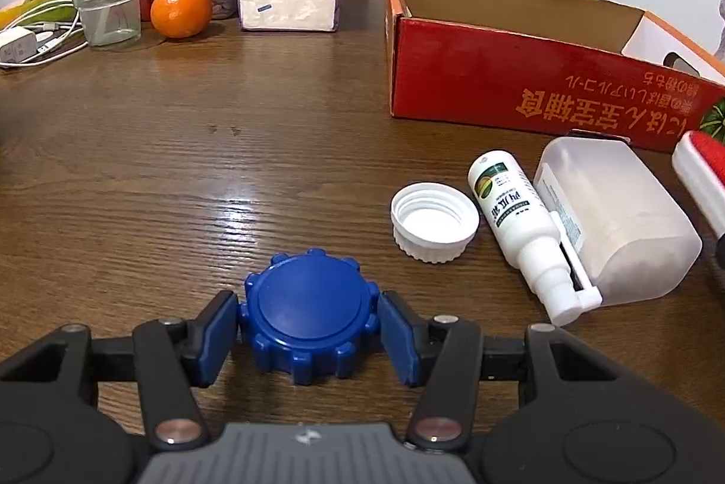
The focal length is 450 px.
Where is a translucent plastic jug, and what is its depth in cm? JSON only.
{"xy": [616, 220], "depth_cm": 15.8}
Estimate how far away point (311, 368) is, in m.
0.140
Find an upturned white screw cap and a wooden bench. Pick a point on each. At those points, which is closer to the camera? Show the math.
Upturned white screw cap: pixel (434, 220), depth ≈ 20.0 cm
Wooden bench: pixel (192, 175), depth ≈ 24.8 cm
Compare the depths: 20.0 < 24.8
Closer: upturned white screw cap
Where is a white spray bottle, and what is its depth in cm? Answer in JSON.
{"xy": [520, 223], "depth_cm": 17.9}
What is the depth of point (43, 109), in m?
0.323
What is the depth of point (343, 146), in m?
0.271
